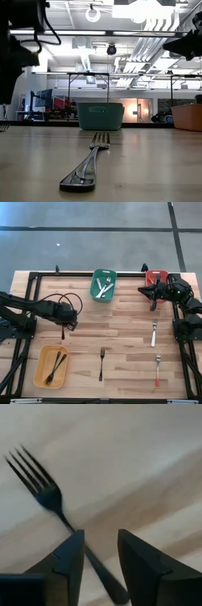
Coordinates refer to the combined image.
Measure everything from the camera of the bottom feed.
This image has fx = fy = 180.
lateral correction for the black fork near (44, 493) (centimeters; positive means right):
-5.0
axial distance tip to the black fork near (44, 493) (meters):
0.065
